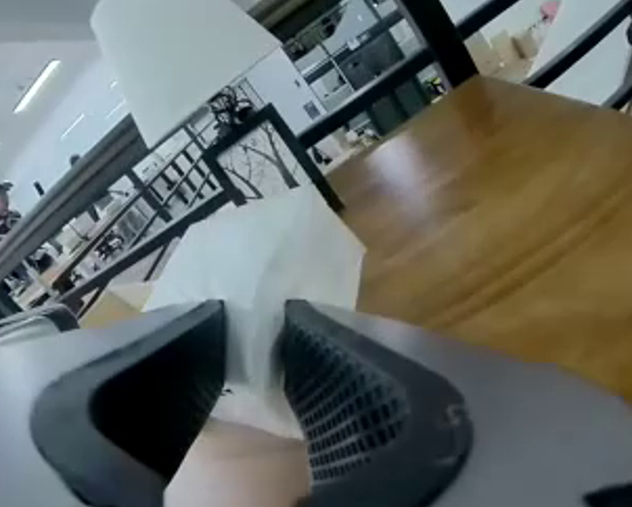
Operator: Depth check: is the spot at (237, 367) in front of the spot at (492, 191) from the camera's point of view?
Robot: Yes
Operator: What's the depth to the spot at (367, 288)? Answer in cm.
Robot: 26.6cm
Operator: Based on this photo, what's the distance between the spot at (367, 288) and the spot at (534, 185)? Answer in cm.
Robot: 15.5cm
